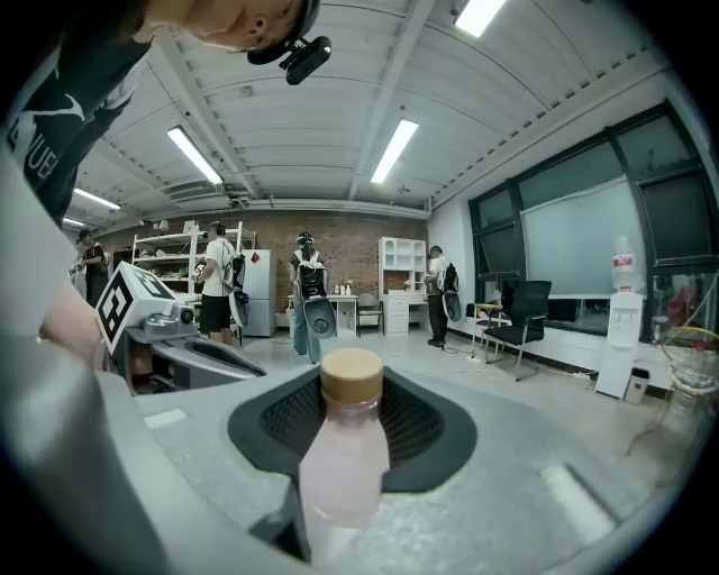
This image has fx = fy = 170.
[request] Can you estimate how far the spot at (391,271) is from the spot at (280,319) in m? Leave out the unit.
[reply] 2.44
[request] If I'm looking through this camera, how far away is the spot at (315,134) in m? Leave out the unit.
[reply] 1.71
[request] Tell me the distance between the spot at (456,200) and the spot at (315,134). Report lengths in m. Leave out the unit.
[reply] 2.64
